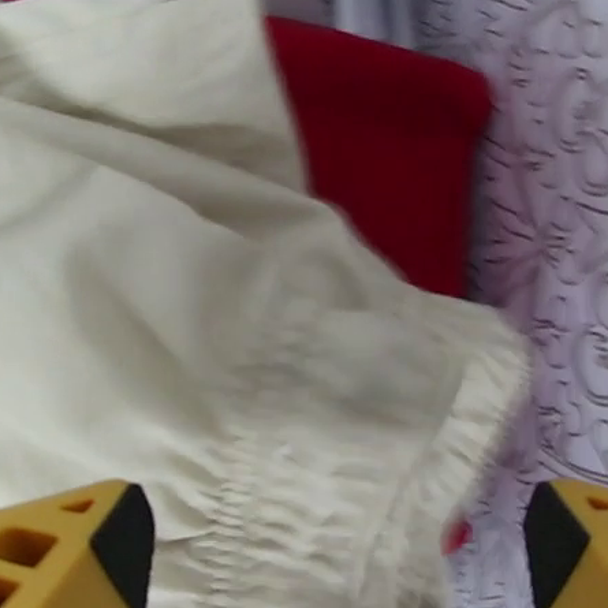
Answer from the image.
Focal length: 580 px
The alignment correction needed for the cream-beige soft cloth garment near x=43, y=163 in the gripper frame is 3.3 inches left and 1.5 inches up.
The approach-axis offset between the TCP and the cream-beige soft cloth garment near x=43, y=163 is 2.8 inches.
